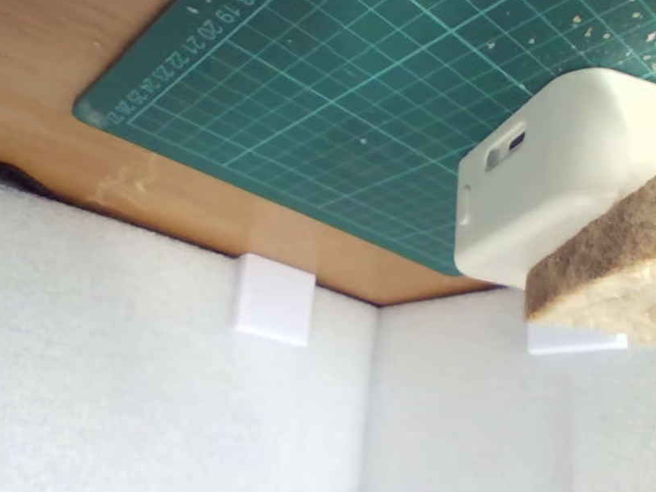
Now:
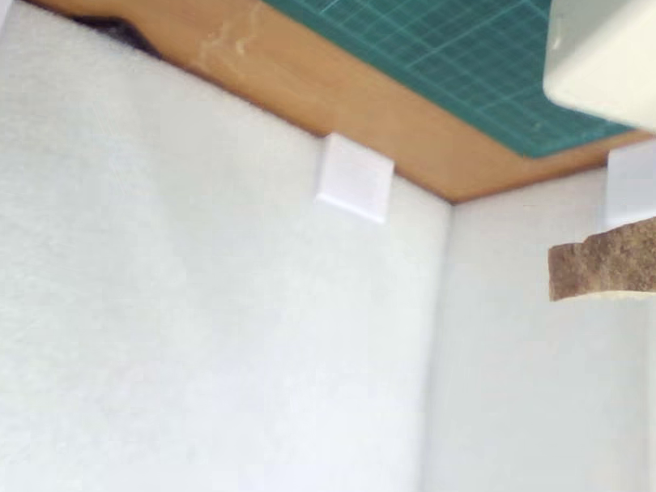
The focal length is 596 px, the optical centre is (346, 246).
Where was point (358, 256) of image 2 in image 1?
[282, 377]
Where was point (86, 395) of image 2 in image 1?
out of view
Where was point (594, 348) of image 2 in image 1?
[527, 479]
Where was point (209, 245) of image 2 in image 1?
[113, 395]
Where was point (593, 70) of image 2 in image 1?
[503, 251]
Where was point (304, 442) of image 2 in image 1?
out of view
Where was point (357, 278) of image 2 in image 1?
[282, 402]
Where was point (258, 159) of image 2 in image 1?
[168, 289]
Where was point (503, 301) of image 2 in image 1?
[434, 419]
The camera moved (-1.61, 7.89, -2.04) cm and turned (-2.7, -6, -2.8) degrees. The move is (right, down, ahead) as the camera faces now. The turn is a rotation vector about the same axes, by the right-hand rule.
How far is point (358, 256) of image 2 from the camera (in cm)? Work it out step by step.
In image 1: (282, 377)
Lens distortion: small
With the camera's turn undone = (282, 377) rotated by (2.7, 6, 2.8) degrees = (339, 345)
Shift in y = 345 - 256 = 89 px
Pixels from centre = 345 - 246 = 99 px
Depth = (focal length * move down - pixels from centre * move ahead) / shift = (596 * 7.89 - 99 * (-2.04)) / 89 = (4702.44 - (-201.96)) / 89 = 4904.4 / 89 = 55.1 cm
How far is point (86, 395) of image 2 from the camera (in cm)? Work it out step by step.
In image 1: out of view, so can't triangulate
Estimated depth ≈ 41.4 cm
